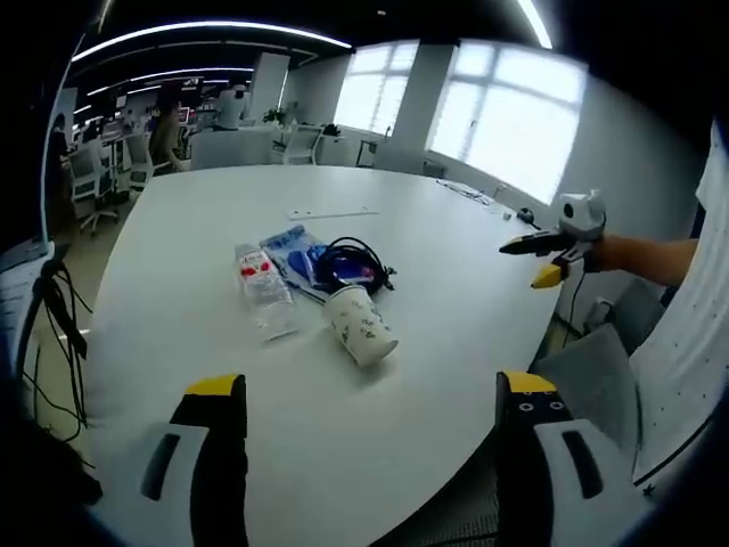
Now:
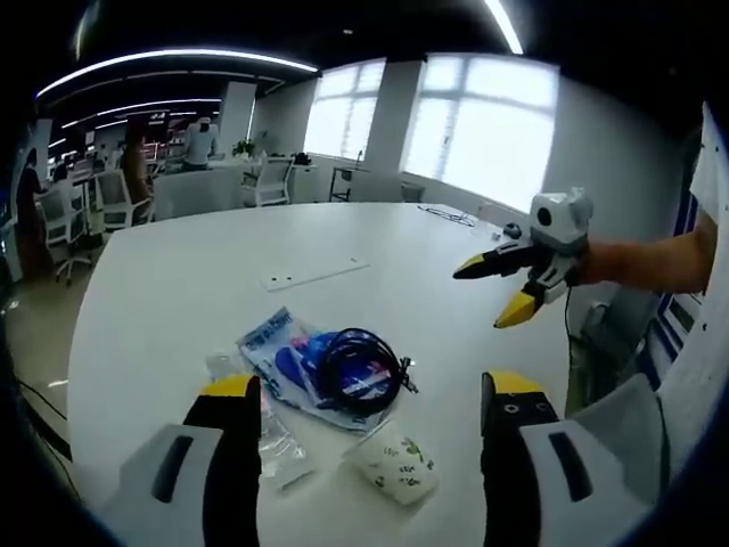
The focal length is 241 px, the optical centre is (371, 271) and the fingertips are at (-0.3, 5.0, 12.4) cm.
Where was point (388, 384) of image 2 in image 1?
[372, 283]
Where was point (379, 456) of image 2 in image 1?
[348, 307]
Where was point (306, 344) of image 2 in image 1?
[314, 249]
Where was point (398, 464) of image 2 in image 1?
[361, 316]
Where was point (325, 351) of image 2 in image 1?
[325, 252]
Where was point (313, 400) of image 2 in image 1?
[311, 283]
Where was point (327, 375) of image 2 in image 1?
[325, 267]
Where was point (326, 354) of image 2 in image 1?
[325, 254]
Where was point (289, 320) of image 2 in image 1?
[304, 235]
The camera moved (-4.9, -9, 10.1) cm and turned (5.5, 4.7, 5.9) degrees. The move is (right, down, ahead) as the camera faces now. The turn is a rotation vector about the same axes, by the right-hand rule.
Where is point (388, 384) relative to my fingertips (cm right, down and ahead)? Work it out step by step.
Same point in image 1: (372, 283)
Lens distortion: too large to triangulate
Depth ≈ 29.1 cm
Right of the camera ≈ 2.3 cm
Down from the camera ≈ 14.8 cm
From the fingertips = (right, down, depth) - fingertips = (2.3, 14.8, 29.1) - (-0.3, 5.0, 12.4) = (2.6, 9.8, 16.7) cm
Between the fingers? no
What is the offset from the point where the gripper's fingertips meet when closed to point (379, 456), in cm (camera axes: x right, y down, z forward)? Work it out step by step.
Same point in image 1: (348, 307)
Lens distortion: too large to triangulate
Depth ≈ 16.2 cm
Right of the camera ≈ 0.7 cm
Down from the camera ≈ 15.9 cm
From the fingertips = (right, down, depth) - fingertips = (0.7, 15.9, 16.2) - (-0.3, 5.0, 12.4) = (1.0, 10.9, 3.8) cm
Between the fingers? no
